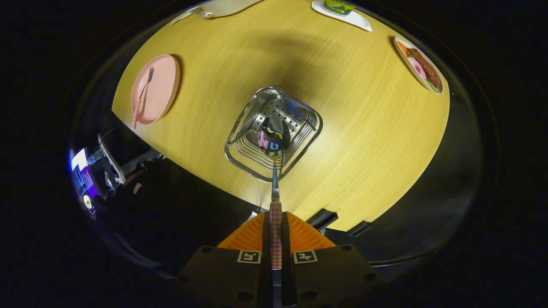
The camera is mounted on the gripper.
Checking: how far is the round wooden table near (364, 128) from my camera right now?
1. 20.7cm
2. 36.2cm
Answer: 1
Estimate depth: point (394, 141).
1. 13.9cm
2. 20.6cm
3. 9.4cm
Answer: 2
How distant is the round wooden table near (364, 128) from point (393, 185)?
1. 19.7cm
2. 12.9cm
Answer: 1
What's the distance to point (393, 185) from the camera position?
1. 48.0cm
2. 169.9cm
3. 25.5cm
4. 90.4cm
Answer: 3
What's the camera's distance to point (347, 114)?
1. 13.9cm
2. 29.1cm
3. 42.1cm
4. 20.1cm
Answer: 4
